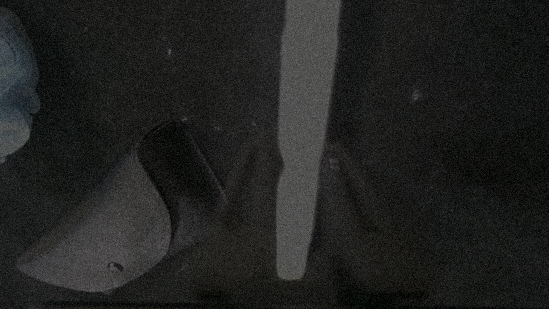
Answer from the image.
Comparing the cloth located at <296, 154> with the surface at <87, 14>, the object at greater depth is the surface at <87, 14>.
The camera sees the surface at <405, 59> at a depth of 113 millimeters.
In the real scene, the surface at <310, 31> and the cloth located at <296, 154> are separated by 47 millimeters, point to point.
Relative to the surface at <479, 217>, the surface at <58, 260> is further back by 60 millimeters.
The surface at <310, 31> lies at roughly 95 millimeters from the camera.
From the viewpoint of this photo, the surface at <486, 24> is 100 millimeters away.
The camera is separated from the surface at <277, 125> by 141 millimeters.
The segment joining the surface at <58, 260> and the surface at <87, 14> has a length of 157 millimeters.
